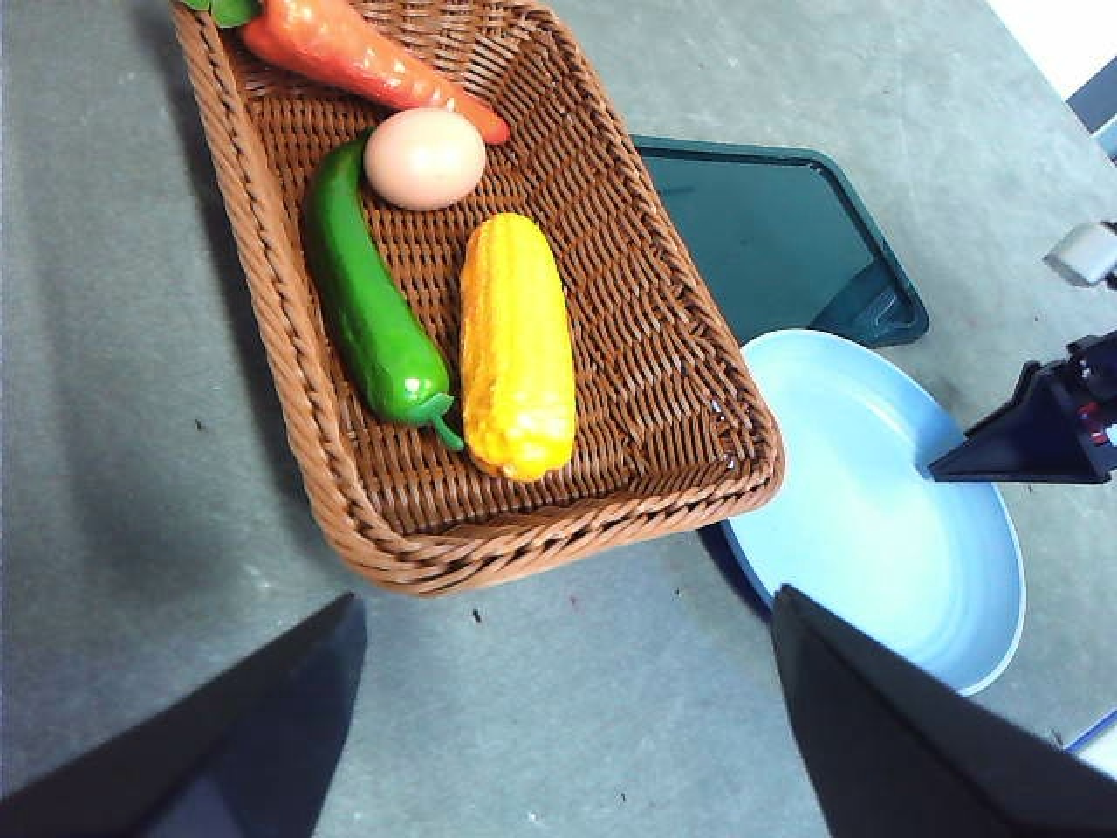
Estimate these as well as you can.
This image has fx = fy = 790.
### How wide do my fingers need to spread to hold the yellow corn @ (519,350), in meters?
0.045 m

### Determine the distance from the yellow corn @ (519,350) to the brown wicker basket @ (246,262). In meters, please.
0.100 m

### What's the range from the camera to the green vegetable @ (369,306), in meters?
0.307 m

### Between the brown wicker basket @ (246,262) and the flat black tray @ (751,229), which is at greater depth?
The flat black tray

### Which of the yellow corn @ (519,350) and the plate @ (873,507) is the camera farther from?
The plate

